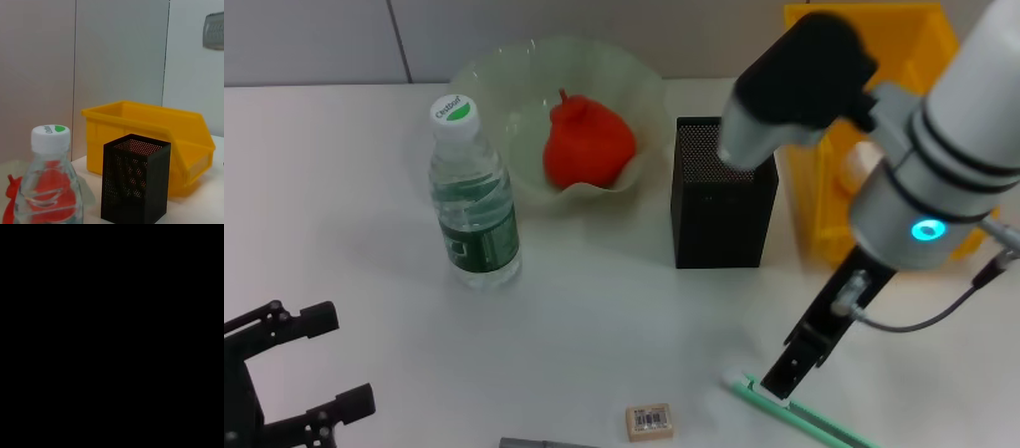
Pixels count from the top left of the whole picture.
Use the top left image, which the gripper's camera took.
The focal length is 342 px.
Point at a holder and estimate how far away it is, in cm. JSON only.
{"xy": [134, 184], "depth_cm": 45.7}
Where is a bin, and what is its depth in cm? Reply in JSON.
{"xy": [150, 134], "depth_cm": 56.3}
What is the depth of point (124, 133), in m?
0.591
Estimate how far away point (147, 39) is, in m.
0.913
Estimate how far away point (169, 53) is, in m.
1.019
